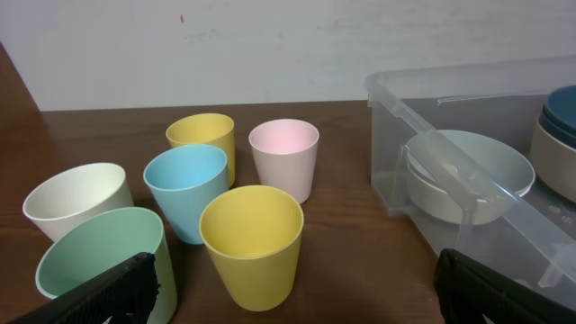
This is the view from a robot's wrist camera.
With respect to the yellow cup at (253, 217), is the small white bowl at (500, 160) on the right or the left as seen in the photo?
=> Right
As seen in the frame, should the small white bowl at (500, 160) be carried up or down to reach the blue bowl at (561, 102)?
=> Up
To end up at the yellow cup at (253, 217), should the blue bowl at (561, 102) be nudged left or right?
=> Left
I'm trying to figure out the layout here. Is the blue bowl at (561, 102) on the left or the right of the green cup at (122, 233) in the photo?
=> Right
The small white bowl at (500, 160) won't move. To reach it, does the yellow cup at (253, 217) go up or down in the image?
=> Up
